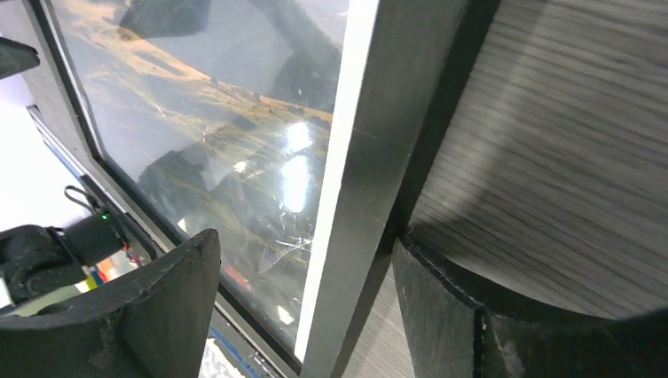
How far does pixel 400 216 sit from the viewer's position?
13.9 cm

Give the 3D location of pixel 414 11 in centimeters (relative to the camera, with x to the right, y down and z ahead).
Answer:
(2.0, -4.4, 9.7)

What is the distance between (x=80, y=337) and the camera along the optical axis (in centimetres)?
5.9

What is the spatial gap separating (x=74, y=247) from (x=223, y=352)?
234mm

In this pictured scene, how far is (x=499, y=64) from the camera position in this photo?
96 mm

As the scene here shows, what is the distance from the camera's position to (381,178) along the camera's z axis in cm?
13.1

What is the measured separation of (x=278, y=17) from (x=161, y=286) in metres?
0.099

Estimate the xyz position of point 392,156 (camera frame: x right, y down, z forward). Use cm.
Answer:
(1.8, -1.0, 12.2)

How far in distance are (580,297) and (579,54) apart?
0.222 feet

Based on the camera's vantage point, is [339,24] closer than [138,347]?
No

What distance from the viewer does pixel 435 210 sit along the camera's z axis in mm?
132

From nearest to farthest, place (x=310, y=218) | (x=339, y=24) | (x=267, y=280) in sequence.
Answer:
(x=339, y=24)
(x=310, y=218)
(x=267, y=280)

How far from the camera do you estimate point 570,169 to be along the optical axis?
0.318 ft

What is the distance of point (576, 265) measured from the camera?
108 millimetres

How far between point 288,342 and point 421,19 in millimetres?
251

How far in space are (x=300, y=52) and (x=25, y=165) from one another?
782 mm

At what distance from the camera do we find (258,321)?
0.312 m

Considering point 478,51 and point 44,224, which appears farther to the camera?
point 44,224

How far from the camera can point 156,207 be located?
0.359m

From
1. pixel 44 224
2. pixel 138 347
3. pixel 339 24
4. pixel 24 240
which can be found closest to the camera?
pixel 138 347

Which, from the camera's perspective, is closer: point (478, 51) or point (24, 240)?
point (478, 51)

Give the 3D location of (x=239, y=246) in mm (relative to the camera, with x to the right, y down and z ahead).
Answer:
(-65, 39, 259)

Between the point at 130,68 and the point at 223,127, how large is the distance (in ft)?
0.338
